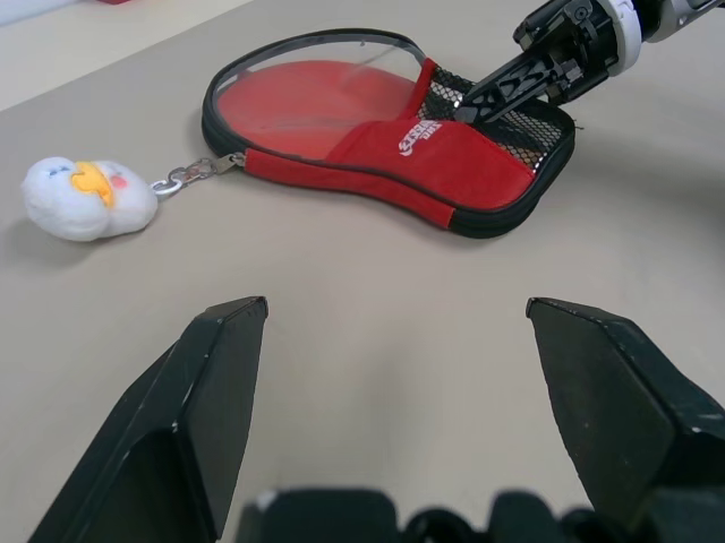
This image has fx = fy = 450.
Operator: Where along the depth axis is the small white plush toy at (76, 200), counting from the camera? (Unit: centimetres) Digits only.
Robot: 22.9
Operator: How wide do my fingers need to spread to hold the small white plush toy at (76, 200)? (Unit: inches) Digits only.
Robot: 1.7
